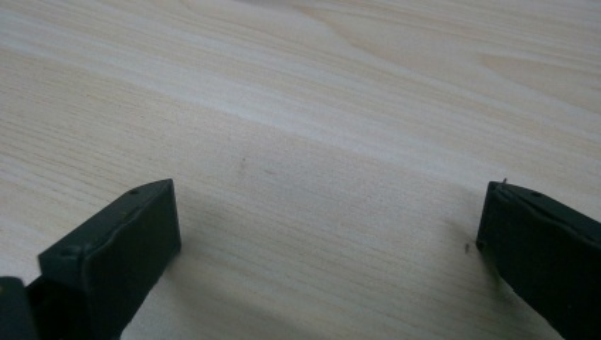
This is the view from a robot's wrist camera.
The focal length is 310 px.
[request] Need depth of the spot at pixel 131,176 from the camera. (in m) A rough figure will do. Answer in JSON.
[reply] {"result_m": 0.11}
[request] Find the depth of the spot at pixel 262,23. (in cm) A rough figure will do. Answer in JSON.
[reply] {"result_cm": 14}
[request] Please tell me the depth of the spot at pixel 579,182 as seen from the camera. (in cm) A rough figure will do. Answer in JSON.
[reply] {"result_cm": 11}
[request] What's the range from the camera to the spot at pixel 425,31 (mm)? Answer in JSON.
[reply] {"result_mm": 142}
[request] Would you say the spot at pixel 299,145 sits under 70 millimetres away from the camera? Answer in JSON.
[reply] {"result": false}
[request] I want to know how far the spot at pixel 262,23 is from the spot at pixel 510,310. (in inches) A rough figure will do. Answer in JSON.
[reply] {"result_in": 6}
